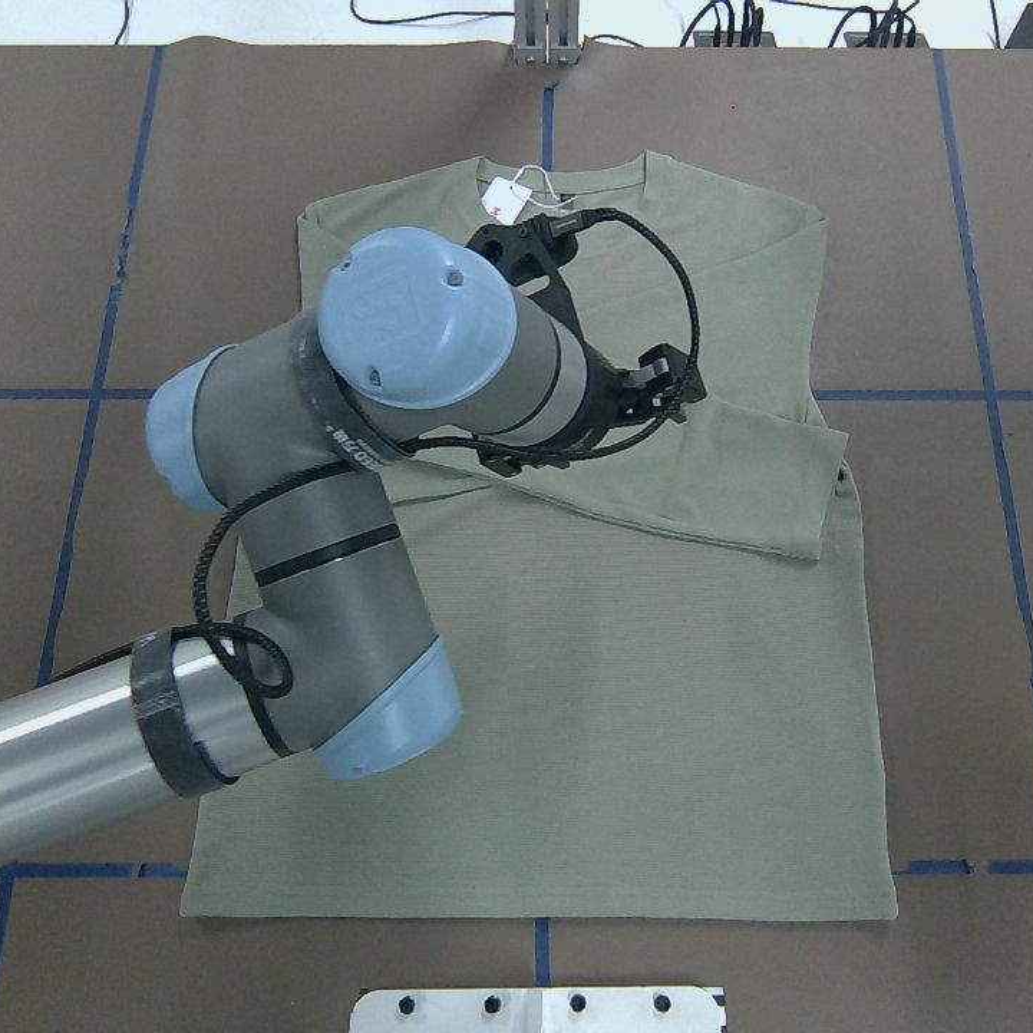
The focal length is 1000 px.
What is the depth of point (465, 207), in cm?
96.2
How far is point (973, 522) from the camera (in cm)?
85.8
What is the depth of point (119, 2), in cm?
119.6
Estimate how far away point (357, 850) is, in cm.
76.0
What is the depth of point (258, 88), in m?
1.02
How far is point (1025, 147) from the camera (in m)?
1.00
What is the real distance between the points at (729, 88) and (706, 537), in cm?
49.0
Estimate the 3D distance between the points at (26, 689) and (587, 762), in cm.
45.0
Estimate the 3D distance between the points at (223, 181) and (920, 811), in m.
0.85
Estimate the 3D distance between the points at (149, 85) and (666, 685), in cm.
79.4
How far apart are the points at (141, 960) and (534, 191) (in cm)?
73.7
